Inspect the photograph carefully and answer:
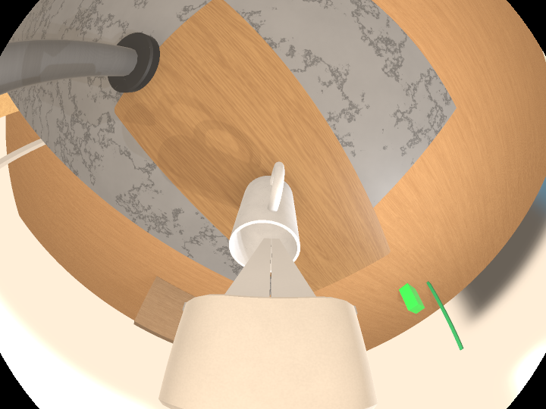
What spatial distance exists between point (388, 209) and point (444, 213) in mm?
765

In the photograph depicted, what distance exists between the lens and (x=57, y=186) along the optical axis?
1289 mm

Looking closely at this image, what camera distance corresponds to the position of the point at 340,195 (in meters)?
0.27

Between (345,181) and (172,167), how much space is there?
0.25 metres

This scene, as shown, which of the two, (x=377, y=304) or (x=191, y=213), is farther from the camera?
(x=377, y=304)

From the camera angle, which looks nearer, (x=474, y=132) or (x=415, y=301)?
(x=474, y=132)

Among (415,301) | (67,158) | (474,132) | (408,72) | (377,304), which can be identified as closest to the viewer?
(408,72)

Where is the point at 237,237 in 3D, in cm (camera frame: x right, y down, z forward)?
(-3.9, 3.7, 21.1)

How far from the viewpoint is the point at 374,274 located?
1.75 metres

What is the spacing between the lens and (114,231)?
1555 mm

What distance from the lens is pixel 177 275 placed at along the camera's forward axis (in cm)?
181.3

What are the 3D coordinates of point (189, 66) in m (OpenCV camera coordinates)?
(-0.106, -0.175, 0.185)

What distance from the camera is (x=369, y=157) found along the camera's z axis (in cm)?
24.2

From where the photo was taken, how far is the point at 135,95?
7.76 inches

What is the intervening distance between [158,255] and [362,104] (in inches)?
80.52

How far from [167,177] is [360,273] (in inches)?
76.48

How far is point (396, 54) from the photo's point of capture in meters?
0.17

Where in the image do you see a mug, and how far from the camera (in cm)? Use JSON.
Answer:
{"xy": [265, 213], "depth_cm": 17.6}
